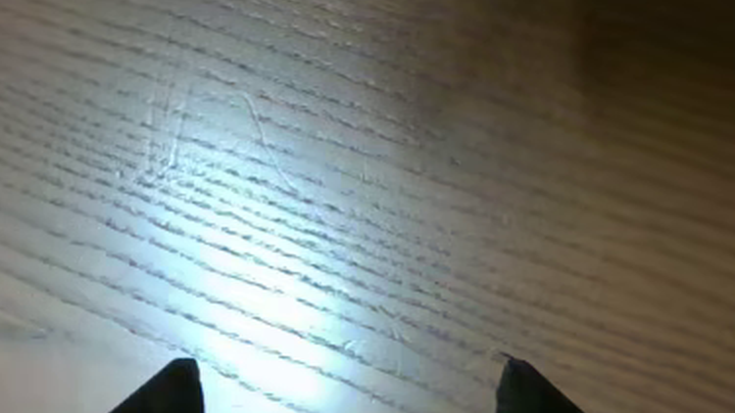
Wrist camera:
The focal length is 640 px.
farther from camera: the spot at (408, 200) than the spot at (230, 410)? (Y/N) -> N.
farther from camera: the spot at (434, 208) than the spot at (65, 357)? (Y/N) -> N.
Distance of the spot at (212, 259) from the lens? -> 16.4 cm.
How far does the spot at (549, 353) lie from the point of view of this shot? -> 16.1 cm.
